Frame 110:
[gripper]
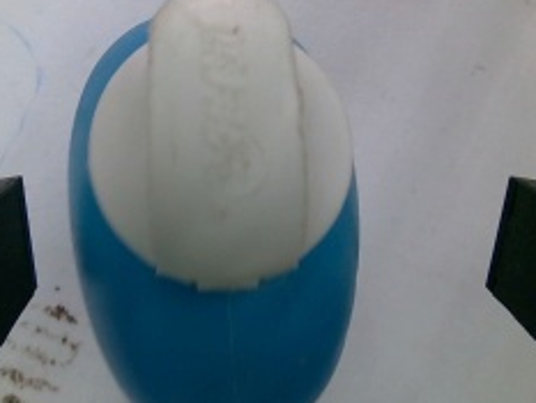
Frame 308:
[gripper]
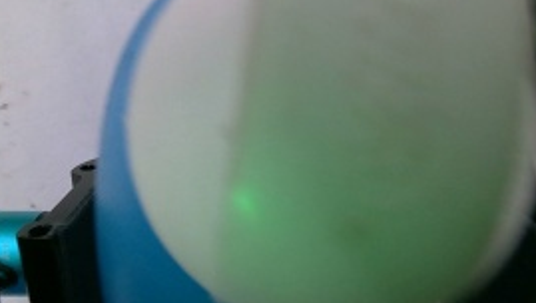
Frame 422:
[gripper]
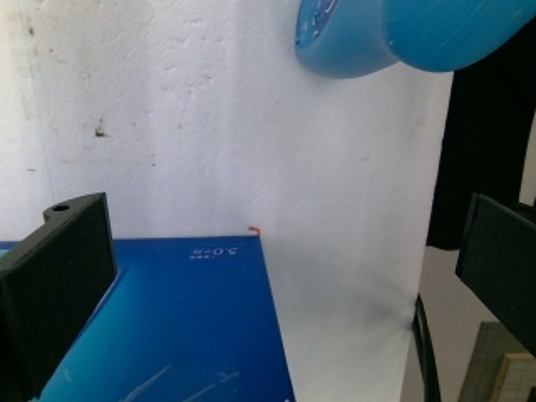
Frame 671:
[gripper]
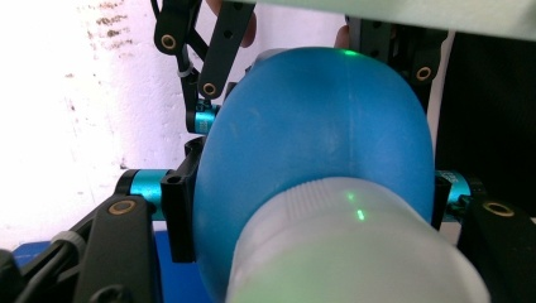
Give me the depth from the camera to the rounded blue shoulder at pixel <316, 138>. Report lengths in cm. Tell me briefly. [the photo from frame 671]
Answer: Its depth is about 7.8 centimetres.
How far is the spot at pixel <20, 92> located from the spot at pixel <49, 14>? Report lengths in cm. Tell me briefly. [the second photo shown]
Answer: Roughly 4.4 centimetres in a straight line.
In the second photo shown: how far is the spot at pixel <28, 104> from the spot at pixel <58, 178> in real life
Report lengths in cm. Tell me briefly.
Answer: 4.1 centimetres
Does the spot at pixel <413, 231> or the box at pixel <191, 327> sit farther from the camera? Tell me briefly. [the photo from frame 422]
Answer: The spot at pixel <413, 231>, by depth.
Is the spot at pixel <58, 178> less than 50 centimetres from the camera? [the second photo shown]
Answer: yes
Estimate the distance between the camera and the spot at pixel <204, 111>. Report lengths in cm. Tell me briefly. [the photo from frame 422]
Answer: About 25.9 centimetres.
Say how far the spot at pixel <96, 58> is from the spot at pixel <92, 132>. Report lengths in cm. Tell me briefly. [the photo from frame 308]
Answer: Somewhere around 3.9 centimetres.
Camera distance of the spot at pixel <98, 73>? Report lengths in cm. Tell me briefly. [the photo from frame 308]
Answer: Around 22.1 centimetres.
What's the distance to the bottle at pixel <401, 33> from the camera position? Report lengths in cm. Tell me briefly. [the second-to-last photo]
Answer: Somewhere near 11.6 centimetres.
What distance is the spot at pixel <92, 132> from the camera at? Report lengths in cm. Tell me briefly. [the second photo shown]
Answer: 21.6 centimetres.
